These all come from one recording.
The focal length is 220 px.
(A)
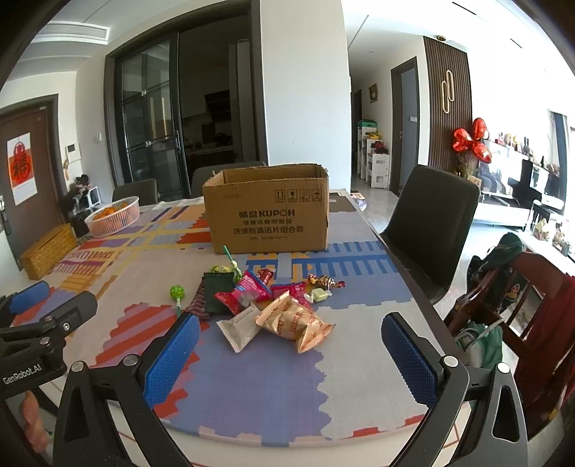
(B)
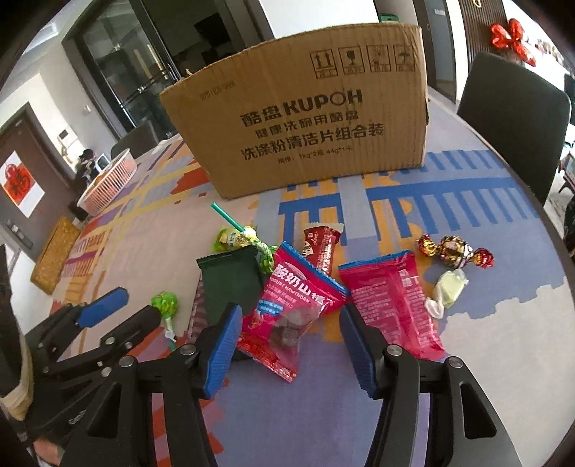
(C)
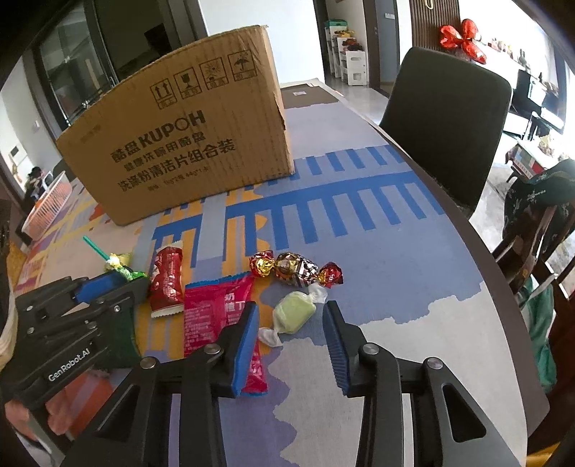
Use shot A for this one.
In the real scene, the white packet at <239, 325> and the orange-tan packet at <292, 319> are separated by 69 mm, point to point.
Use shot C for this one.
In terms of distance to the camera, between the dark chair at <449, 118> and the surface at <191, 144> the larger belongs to the dark chair at <449, 118>.
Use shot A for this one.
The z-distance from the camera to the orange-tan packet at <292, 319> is 243 mm.
